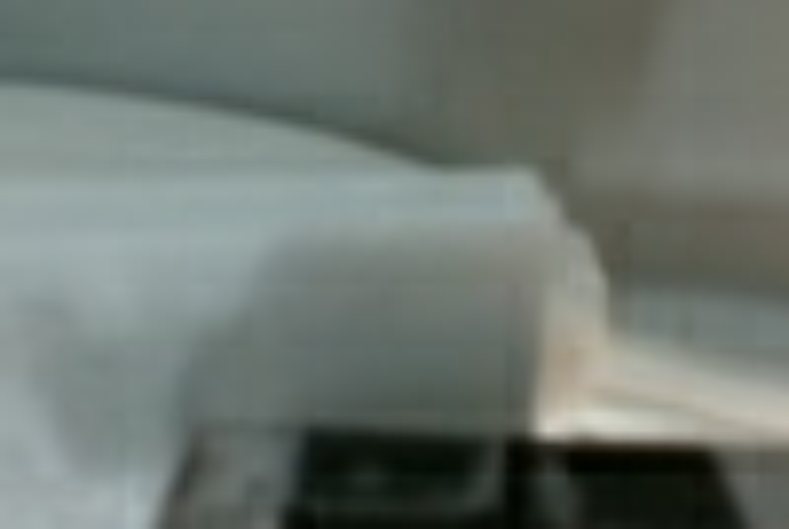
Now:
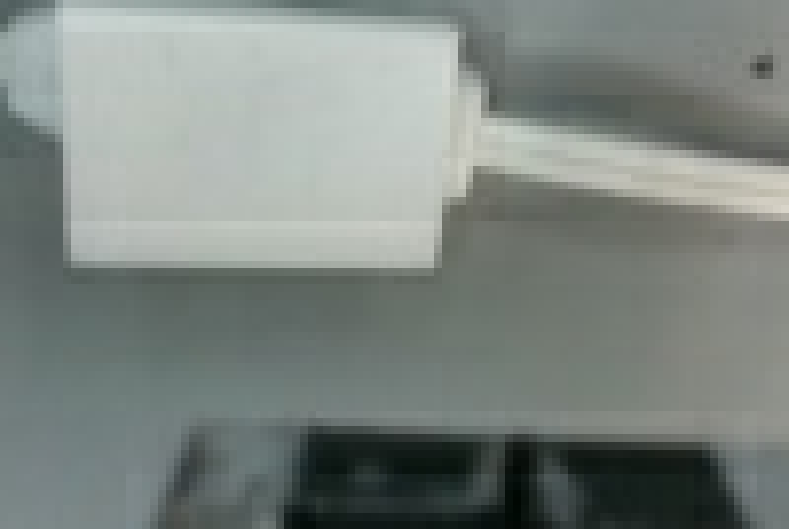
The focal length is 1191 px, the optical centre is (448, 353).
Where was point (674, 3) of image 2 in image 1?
out of view
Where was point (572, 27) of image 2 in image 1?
[773, 151]
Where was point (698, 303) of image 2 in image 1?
out of view
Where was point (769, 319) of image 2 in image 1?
out of view
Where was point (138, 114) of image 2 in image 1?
out of view
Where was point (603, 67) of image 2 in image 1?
out of view
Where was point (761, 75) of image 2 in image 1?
out of view
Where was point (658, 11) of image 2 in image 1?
out of view
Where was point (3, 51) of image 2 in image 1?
out of view
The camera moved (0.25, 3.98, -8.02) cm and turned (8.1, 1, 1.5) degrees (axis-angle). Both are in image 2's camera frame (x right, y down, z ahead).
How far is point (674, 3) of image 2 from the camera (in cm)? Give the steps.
In image 1: out of view, so can't triangulate
Estimated depth ≈ 15.4 cm
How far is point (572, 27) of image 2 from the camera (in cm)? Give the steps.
In image 1: (773, 151)
Lens distortion: small
With the camera's turn undone = (773, 151) rotated by (-8.1, -1, -1.5) degrees = (743, 314)
Parallax in y = 314 − 27 = 287 px
Pixels from centre = 314 − 353 = -39 px
Depth = (focal length × move down − pixels from centre × move ahead) ÷ parallax = (1191 × 3.98 − (-39) × (-8.02)) ÷ 287 = (4740.18 − 312.78) ÷ 287 = 4427.4 ÷ 287 = 15.4 cm
